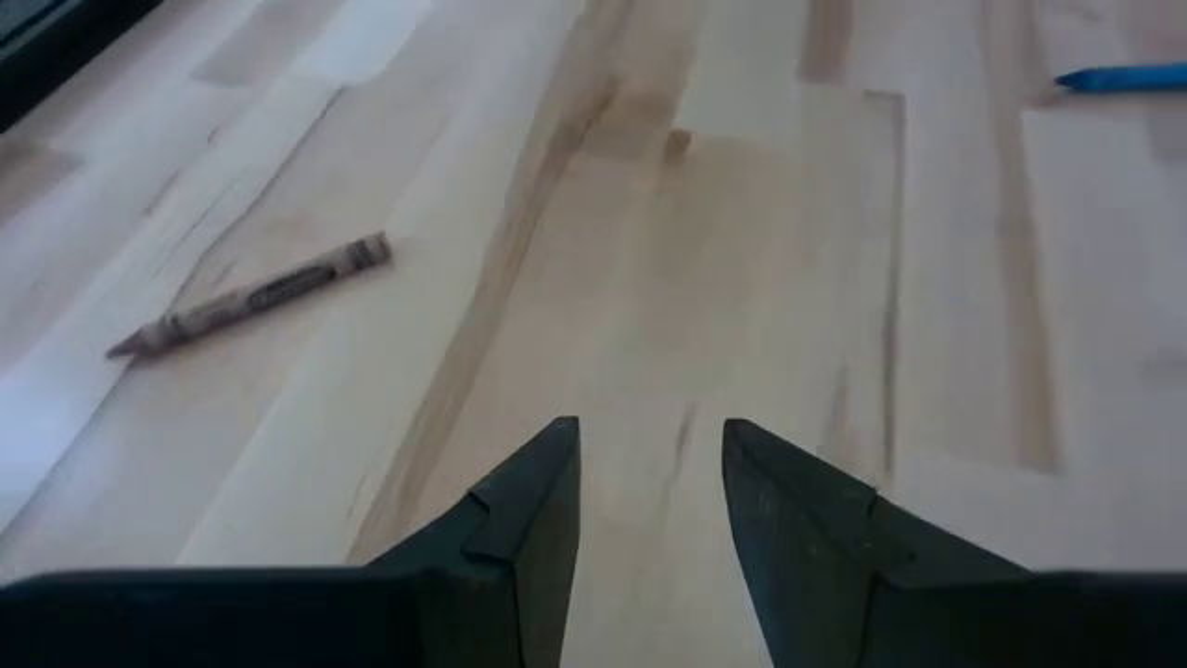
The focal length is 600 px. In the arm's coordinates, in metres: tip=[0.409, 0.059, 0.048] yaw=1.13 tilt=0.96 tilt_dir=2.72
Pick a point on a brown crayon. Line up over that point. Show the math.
Brown crayon: at (245, 303)
Spot straight below the gripper: (646, 536)
Gap right in the image ≈ -0.127 m
Gap up in the image ≈ 0.074 m
Image right, in the arm's axes = (cos(yaw), sin(yaw)) = (cos(1.13), sin(1.13)) = (0.427, 0.904)
Image up, in the arm's axes = (-sin(yaw), cos(yaw)) = (-0.904, 0.427)
Move = gap right × image right + gap up × image up = -0.127 × (0.427, 0.904) + 0.074 × (-0.904, 0.427) = (-0.121, -0.083) m
Goal = tip + move = (0.409, 0.059) + (-0.121, -0.083) = (0.288, -0.024) m
Distance to move = √((-0.121)² + (-0.083)²) = 0.147 m
Lined up already (within 0.02 m)? 0.147 ≥ 0.02, so no
